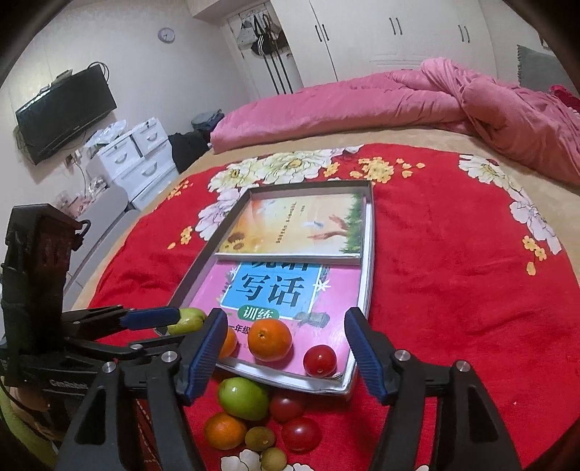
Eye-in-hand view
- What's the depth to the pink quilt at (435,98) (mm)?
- Around 440 mm
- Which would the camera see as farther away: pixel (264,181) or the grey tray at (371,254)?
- Pixel (264,181)
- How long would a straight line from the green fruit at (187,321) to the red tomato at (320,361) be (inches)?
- Around 5.7 in
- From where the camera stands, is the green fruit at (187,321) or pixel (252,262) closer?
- The green fruit at (187,321)
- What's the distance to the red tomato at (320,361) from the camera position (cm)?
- Around 16.4 cm
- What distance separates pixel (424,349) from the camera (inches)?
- Around 6.3 in
